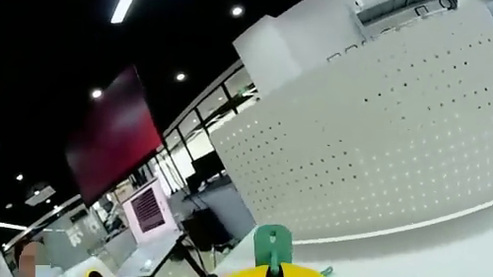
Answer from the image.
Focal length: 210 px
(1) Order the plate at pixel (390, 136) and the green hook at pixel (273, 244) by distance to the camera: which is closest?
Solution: It's the green hook.
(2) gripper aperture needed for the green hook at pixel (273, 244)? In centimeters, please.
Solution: The green hook at pixel (273, 244): about 2.5 centimeters.
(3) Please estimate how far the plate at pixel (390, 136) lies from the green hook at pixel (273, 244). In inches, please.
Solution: Estimated: 11.9 inches.
